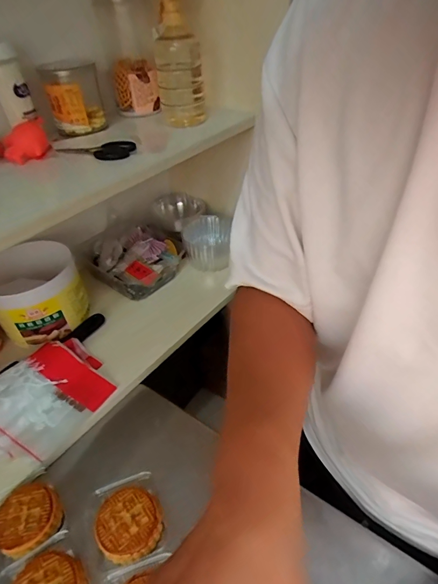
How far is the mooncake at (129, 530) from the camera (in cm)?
38.8
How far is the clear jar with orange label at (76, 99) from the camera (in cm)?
55.6
